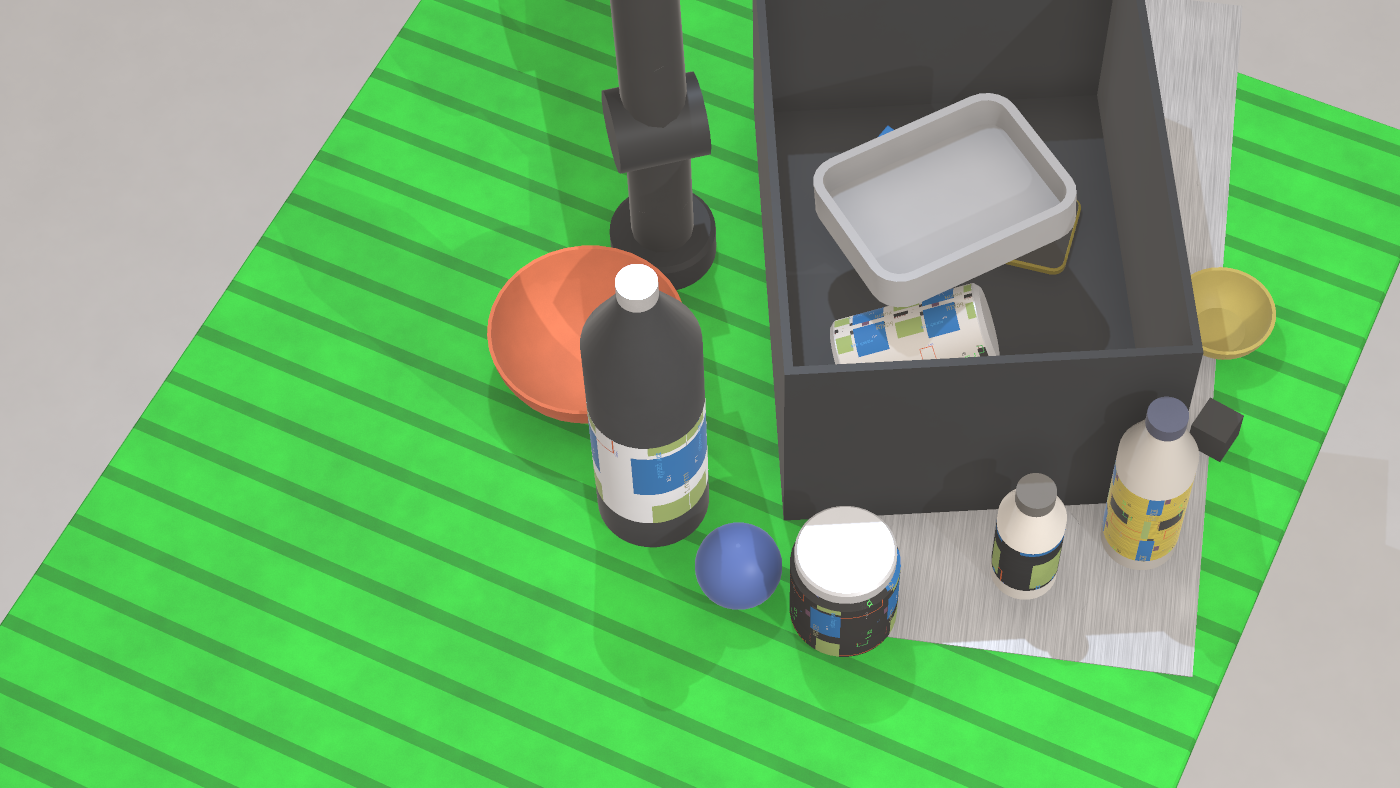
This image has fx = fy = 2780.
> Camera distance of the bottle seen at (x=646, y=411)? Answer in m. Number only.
1.99
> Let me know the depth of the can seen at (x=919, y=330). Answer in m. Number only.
2.16
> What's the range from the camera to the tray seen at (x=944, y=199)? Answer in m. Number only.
2.20
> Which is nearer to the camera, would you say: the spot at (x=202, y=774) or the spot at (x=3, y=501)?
spot at (x=202, y=774)
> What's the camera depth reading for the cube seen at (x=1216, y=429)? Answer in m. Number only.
2.17
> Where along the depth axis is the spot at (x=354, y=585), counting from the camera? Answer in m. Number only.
2.15
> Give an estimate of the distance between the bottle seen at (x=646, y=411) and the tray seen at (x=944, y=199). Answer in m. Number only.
0.36
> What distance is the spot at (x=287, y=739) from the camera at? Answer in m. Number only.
2.09
